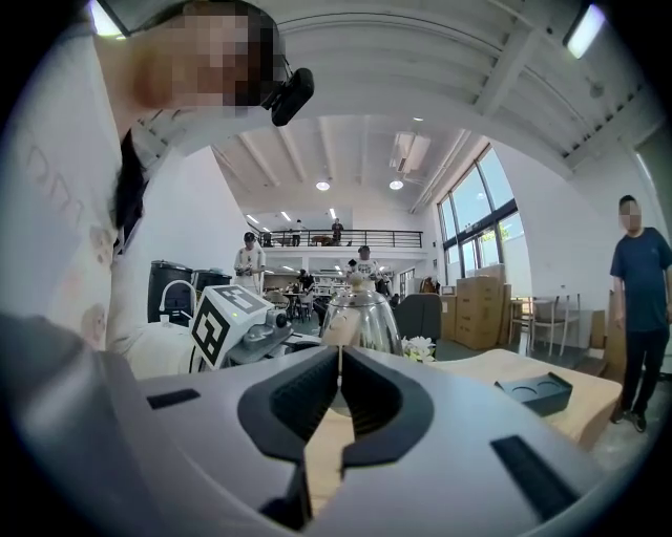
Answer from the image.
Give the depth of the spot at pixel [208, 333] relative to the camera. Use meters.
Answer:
Close to 0.112 meters.
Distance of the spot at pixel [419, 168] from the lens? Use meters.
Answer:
Looks like 4.692 meters.
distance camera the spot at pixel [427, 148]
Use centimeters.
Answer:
Roughly 382.0 centimeters from the viewpoint.
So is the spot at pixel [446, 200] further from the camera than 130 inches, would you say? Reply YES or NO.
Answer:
YES
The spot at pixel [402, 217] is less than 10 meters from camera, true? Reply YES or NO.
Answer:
YES
